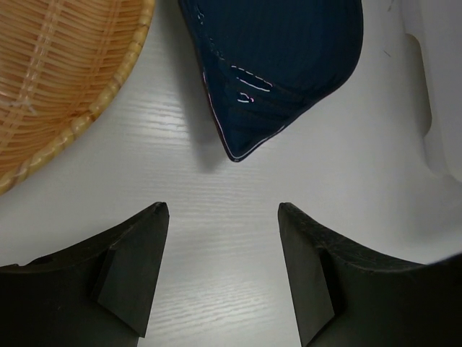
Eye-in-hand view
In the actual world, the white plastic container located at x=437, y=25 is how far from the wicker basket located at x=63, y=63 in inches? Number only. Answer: 12.9
